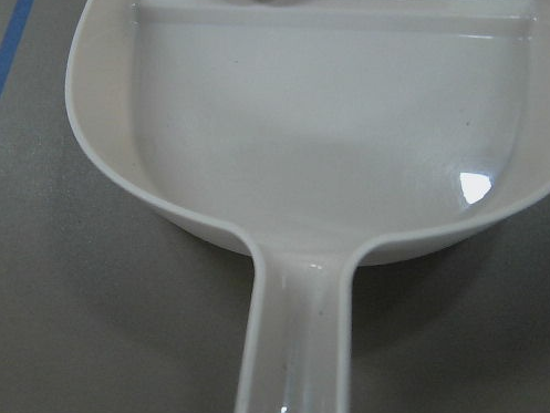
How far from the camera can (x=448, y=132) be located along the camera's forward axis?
24.8 centimetres

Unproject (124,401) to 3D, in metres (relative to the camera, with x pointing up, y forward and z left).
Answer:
(-0.081, 0.213, 0.062)

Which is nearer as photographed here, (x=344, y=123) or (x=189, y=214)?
(x=189, y=214)

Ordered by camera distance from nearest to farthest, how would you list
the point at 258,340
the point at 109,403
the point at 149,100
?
the point at 258,340 < the point at 109,403 < the point at 149,100

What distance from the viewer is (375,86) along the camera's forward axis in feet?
0.852

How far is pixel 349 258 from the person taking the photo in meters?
0.163

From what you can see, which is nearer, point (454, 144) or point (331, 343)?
point (331, 343)

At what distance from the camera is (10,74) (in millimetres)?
277

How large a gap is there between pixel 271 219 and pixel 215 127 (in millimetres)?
57

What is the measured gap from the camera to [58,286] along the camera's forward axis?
0.233 meters

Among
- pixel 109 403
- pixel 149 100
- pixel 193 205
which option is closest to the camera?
pixel 109 403

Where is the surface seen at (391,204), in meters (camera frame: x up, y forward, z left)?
(0.001, 0.236, -0.053)

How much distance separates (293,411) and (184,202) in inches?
4.53

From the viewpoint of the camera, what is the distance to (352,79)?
10.32 inches

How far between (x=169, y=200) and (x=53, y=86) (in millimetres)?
98

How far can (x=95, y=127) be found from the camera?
0.730 feet

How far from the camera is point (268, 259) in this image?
0.169m

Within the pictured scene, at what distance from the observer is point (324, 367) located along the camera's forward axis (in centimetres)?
15.7

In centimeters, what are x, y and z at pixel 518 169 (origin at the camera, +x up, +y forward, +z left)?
(1.6, 23.2, -10.9)

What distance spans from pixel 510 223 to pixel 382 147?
0.217ft

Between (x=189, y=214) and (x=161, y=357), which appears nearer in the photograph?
(x=189, y=214)

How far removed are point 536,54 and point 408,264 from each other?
0.127 metres

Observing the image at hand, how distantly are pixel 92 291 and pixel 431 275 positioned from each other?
0.150 metres
